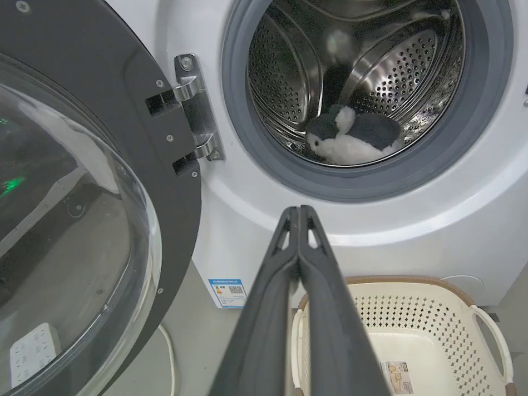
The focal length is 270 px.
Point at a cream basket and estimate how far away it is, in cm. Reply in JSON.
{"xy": [419, 315], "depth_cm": 53.1}
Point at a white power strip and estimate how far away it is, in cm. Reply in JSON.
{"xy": [36, 348], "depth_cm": 26.3}
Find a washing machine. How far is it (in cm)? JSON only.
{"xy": [133, 162], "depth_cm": 27.3}
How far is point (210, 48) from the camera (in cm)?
31.0
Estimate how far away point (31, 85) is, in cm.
19.6
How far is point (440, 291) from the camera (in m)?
0.479
